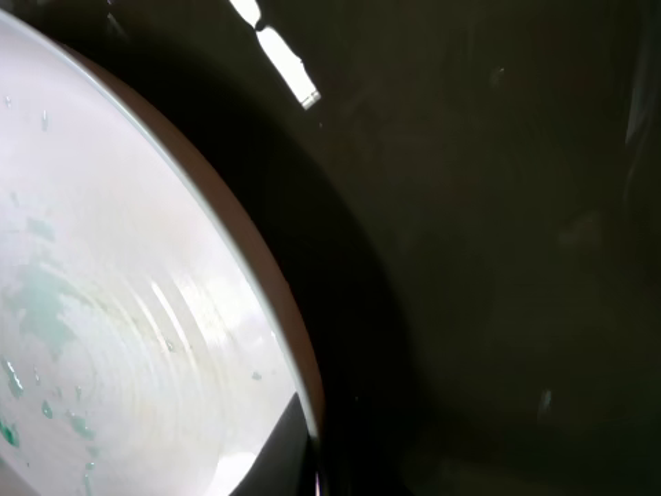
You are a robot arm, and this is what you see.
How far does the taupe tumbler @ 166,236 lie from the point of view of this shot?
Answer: I can't find the taupe tumbler in this picture.
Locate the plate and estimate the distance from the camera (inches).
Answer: 51,317, 4.8 inches
